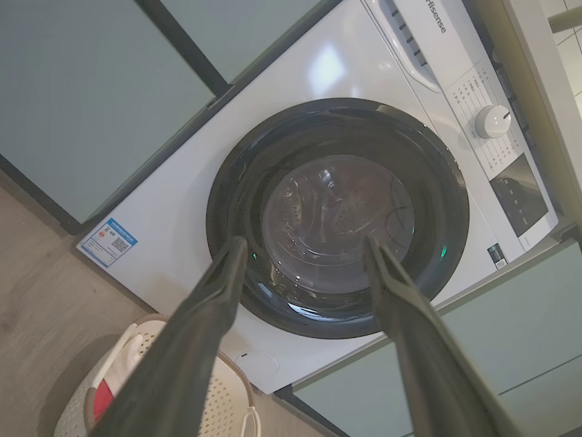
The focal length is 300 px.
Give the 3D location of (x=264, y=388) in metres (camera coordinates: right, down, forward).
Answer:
(-0.069, 0.454, 0.816)

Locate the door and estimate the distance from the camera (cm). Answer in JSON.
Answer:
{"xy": [339, 139], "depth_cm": 49.1}

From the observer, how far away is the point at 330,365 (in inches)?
30.87

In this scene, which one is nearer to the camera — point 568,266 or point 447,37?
point 447,37

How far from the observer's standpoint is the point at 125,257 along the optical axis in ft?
2.135

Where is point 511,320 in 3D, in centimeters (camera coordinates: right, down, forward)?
(52.5, 24.5, 67.1)

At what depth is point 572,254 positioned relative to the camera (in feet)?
1.917

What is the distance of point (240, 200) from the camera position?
0.548 metres

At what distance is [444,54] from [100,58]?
538 millimetres

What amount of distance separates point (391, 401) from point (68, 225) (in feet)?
2.985

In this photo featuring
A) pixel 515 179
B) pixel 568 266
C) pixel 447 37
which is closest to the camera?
pixel 447 37

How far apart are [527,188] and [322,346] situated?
1.817ft

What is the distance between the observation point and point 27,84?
506 millimetres

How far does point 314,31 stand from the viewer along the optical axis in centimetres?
43.4

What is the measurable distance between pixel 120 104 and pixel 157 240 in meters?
0.259

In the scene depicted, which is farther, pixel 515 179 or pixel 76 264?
pixel 76 264

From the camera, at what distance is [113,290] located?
0.693 meters

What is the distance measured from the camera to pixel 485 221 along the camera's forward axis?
1.808 ft
